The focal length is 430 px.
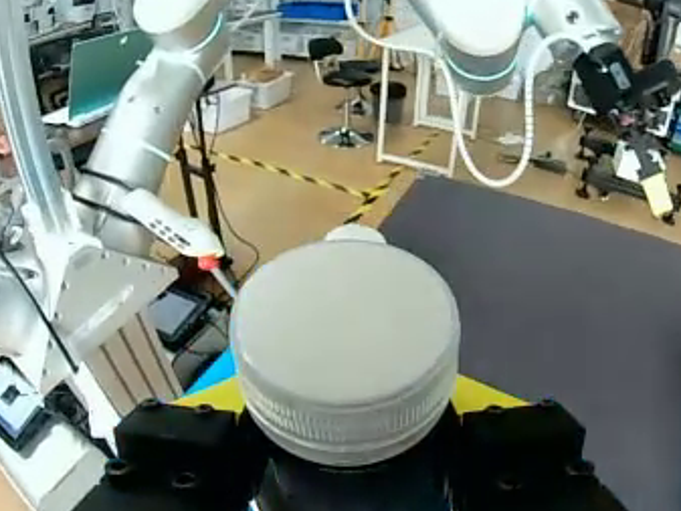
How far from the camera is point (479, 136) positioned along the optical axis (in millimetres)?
2910

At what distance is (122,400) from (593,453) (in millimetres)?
651

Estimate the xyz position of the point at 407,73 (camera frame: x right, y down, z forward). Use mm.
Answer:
(578, -1605, 3508)

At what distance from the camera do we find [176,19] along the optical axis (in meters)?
0.499

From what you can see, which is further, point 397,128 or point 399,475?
point 397,128

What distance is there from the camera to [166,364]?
0.692m

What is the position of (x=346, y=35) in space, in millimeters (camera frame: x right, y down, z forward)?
(37, -2221, 3922)

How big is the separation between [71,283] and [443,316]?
503 mm

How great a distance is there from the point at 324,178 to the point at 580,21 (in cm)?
199.8

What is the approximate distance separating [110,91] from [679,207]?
2903 mm

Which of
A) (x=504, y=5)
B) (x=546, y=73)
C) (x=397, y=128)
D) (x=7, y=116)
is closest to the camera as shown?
(x=7, y=116)

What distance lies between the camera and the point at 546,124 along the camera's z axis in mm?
3203

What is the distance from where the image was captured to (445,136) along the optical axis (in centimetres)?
283.9

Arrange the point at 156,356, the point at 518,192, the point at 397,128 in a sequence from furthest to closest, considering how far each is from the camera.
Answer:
the point at 397,128 → the point at 518,192 → the point at 156,356

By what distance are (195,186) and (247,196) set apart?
0.948 ft

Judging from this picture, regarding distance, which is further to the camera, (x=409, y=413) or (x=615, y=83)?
(x=615, y=83)

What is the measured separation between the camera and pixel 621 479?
30.4cm

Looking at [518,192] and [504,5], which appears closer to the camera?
[504,5]

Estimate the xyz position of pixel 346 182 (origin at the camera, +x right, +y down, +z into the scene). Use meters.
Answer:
(0.031, -0.392, 2.289)

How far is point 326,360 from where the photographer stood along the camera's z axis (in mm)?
74

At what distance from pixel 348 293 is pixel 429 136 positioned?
2.931 m

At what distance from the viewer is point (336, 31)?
13.048ft

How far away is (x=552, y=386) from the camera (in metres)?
0.403
